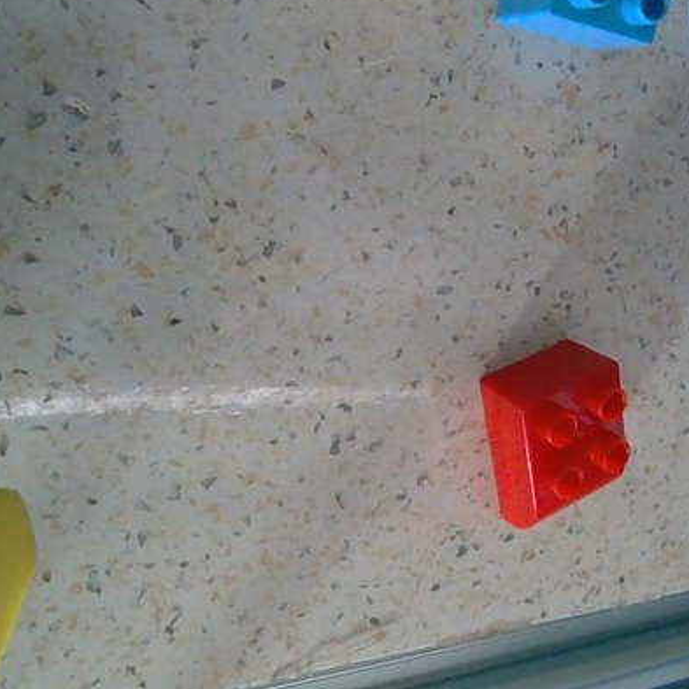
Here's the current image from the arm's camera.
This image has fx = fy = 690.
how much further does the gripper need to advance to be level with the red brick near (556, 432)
7 centimetres
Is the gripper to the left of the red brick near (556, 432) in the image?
yes
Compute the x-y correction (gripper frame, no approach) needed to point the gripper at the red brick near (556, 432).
right 5 centimetres; down 4 centimetres
